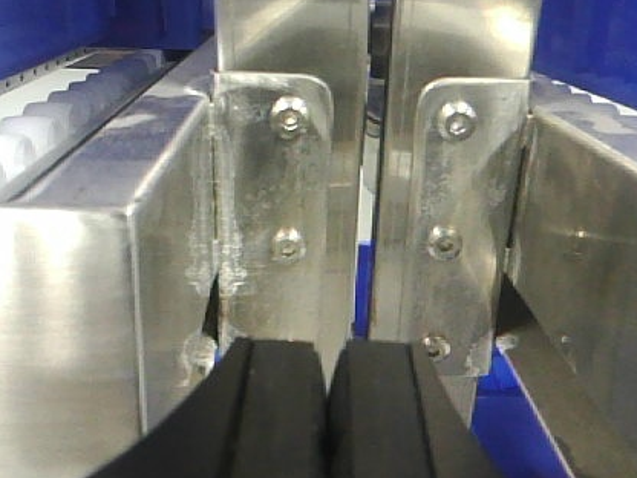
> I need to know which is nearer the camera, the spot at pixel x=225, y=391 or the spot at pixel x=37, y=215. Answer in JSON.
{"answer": "spot at pixel x=225, y=391"}
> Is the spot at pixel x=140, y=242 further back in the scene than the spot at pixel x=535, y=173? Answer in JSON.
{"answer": false}
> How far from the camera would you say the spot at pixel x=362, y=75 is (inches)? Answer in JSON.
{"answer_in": 9.7}
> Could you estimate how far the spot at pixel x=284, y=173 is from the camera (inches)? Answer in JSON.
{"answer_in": 10.0}
